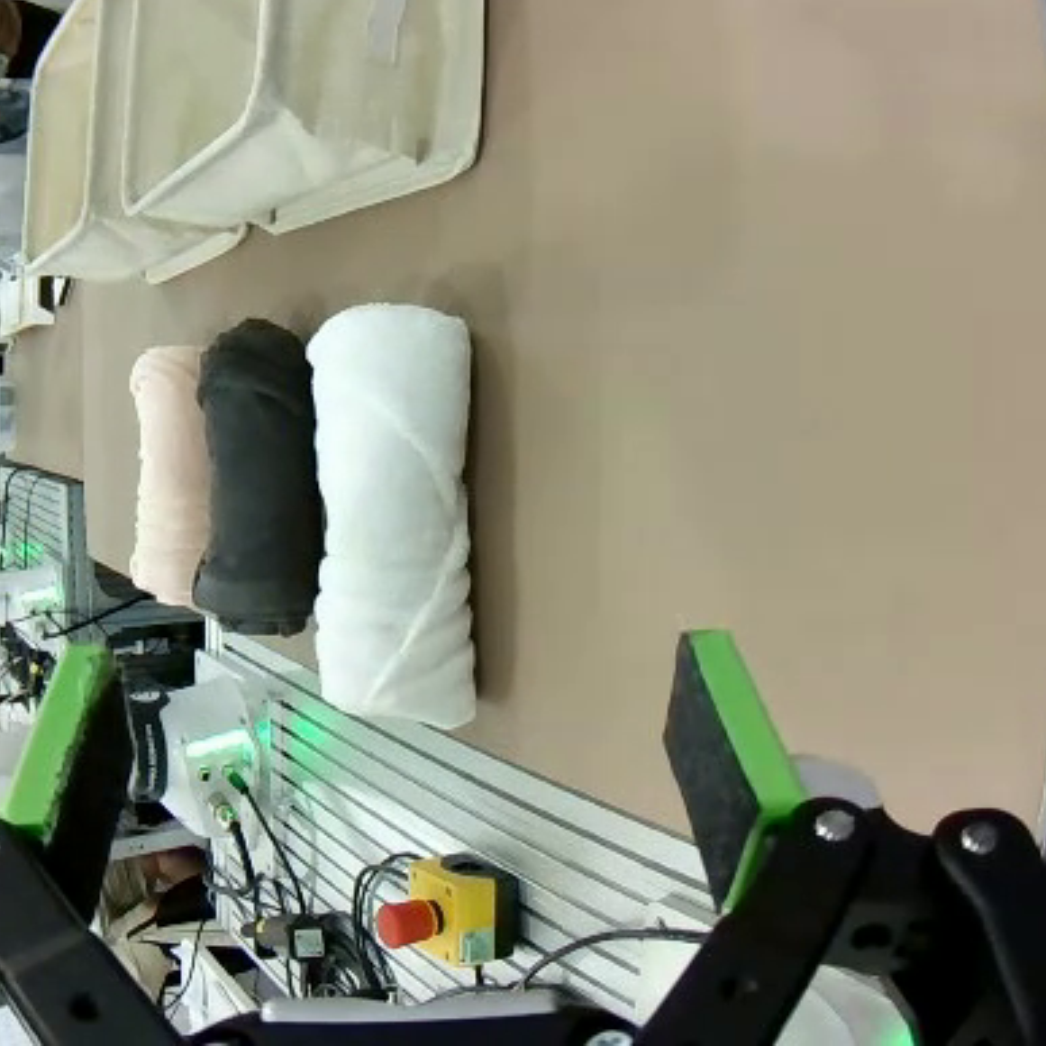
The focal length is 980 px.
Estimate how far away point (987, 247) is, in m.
0.278
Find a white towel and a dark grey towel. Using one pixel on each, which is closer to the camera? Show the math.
White towel: at (395, 652), depth ≈ 46.6 cm
Dark grey towel: at (258, 579), depth ≈ 62.6 cm
Compare the depths: 46.6 < 62.6
Closer to the camera: white towel
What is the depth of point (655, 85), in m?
0.403
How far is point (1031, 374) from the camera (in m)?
0.266
